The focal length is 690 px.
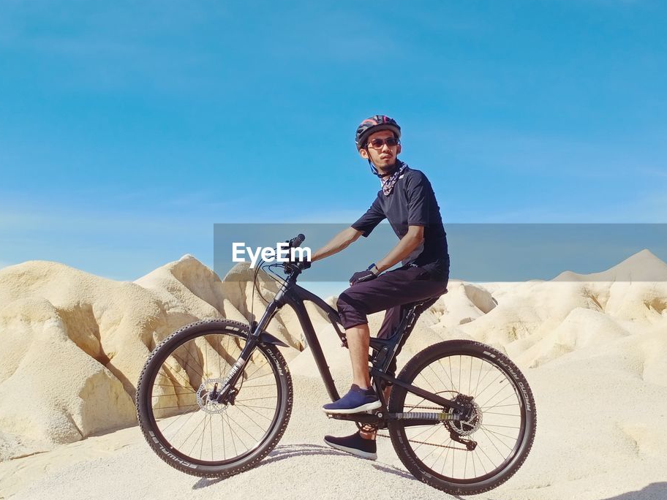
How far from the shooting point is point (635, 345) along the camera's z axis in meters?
13.4

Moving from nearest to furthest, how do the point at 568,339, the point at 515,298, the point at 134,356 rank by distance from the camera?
the point at 134,356, the point at 568,339, the point at 515,298

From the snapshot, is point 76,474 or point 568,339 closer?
point 76,474

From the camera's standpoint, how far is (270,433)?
4.22m

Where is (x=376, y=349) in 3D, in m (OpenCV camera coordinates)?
(0.27, 0.63, 4.33)

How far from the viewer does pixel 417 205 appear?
4085mm

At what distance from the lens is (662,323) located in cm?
1420

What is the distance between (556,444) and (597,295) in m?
30.0

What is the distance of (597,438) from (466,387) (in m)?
4.49

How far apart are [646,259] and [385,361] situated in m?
33.6

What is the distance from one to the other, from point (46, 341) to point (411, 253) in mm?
12584

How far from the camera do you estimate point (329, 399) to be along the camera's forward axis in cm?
969

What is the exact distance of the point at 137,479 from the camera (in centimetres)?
529

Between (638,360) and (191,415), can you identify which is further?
(638,360)

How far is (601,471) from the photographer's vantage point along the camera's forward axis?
19.9 ft

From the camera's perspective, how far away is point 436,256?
422 centimetres

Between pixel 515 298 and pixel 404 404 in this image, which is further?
pixel 515 298

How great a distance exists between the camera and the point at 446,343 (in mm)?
4342

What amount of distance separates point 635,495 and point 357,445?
246 centimetres

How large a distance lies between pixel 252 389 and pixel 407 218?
5.70m

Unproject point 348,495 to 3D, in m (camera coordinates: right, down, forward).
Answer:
(0.08, 1.29, 3.62)

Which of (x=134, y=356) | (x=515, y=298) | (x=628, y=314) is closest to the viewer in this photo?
(x=134, y=356)

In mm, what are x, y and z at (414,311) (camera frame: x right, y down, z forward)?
(516, 394, 4403)
